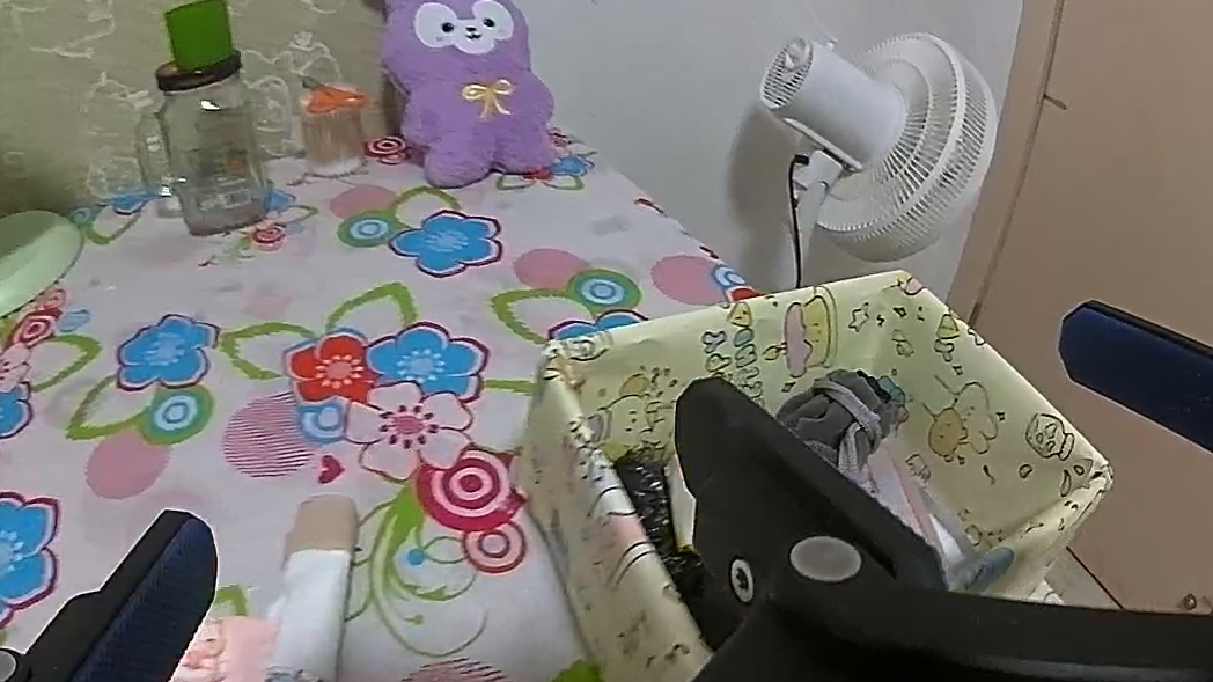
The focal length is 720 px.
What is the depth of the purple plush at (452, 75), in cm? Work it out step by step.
True size: about 11.5 cm
Edge pixels: (402, 89), (528, 56)
Size in the image = sqrt((528 - 402)^2 + (89 - 56)^2) = 130 px
Distance = focal length * true size / size in the image = 720 * 11.5 / 130 = 63.7 cm
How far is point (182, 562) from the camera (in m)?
0.099
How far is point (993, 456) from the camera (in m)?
0.256
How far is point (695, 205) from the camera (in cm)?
92.4
